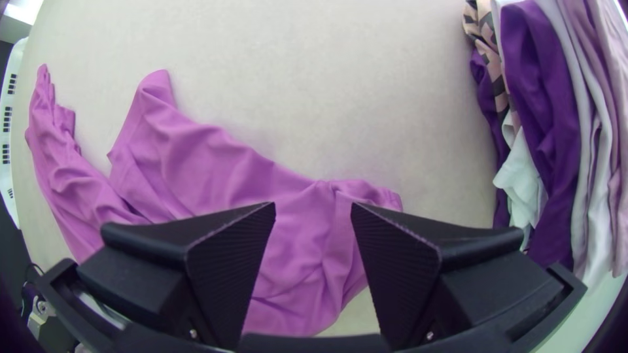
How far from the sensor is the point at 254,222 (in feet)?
0.270

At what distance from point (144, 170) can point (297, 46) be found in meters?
0.167

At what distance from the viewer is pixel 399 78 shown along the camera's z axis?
0.173 meters

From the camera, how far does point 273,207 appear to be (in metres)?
0.106

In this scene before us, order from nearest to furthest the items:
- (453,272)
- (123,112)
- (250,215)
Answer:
(453,272) → (250,215) → (123,112)

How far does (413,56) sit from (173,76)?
0.210 metres

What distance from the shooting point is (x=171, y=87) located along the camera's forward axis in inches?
6.23

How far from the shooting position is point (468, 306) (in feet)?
0.089

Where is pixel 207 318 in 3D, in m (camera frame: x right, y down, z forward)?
(-0.029, 0.046, 0.043)

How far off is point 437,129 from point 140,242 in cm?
20.9

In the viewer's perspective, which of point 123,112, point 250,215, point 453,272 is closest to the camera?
point 453,272

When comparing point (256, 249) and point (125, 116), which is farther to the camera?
point (125, 116)

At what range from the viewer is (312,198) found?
0.168 m

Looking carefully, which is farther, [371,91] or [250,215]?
[371,91]

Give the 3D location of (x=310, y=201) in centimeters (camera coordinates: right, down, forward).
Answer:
(-0.3, 4.0, 16.8)

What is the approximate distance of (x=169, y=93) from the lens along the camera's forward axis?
0.154 m

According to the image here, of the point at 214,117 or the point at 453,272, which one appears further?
the point at 214,117

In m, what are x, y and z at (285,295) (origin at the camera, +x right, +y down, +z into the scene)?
(-0.025, 0.122, 0.159)

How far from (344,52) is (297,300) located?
21.0 cm

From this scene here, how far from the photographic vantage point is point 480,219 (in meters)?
0.191

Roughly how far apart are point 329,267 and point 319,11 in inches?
8.16

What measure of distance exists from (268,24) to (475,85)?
0.677 ft

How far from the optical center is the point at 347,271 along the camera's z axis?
15.4 centimetres
